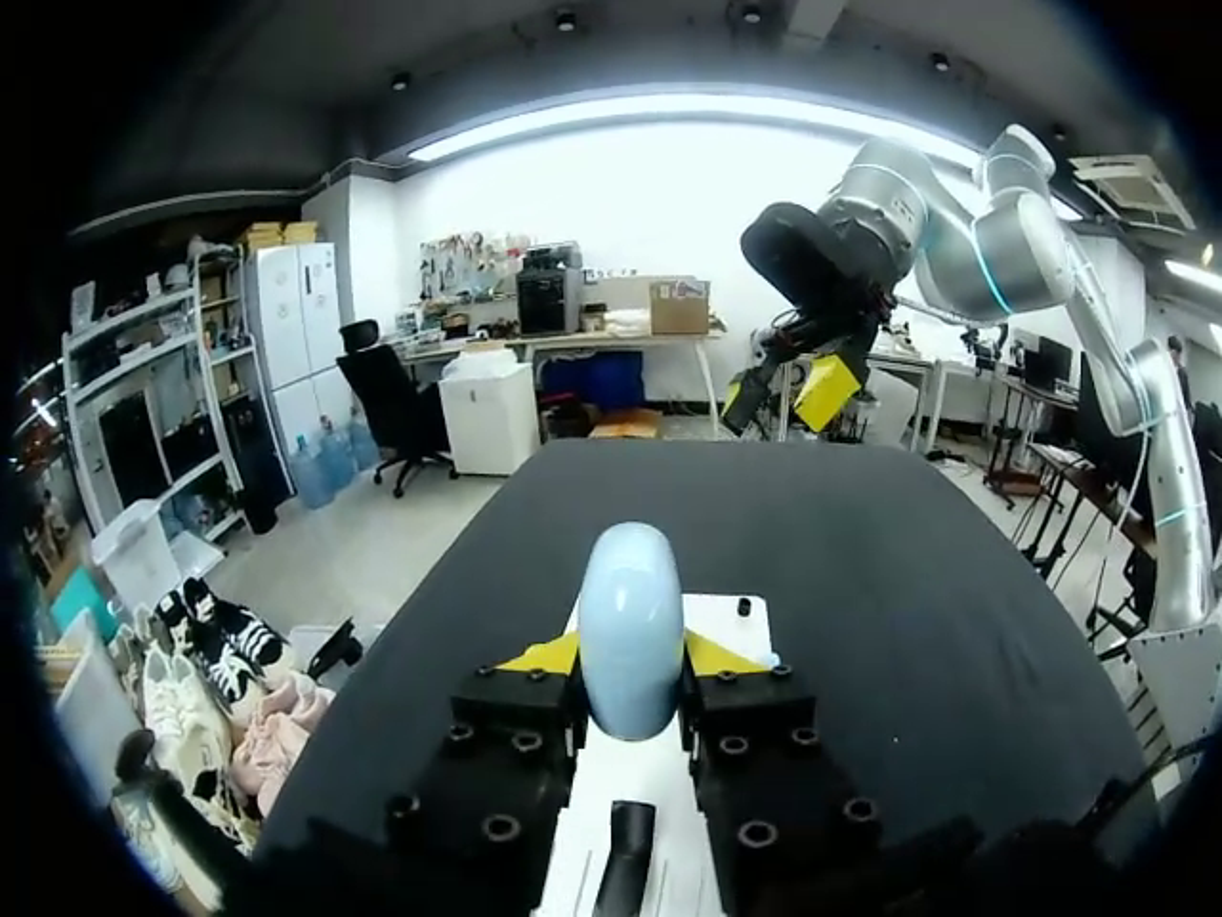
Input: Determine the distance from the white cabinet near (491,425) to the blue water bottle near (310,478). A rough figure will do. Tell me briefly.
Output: Somewhere around 54 in.
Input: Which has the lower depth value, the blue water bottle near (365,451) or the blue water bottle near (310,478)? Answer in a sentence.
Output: The blue water bottle near (310,478) is closer to the camera.
